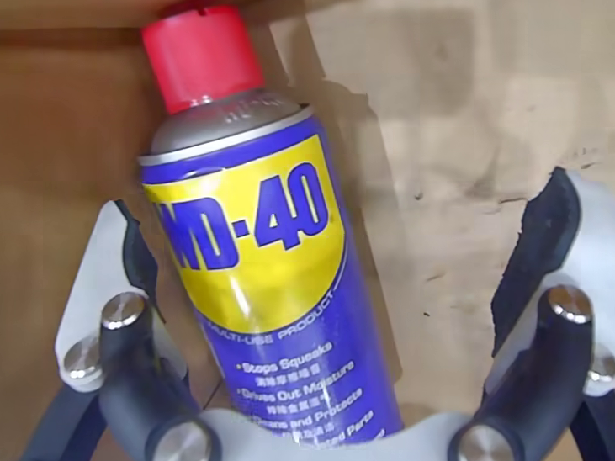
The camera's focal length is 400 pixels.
object width the red cap (centimeters):
3.0
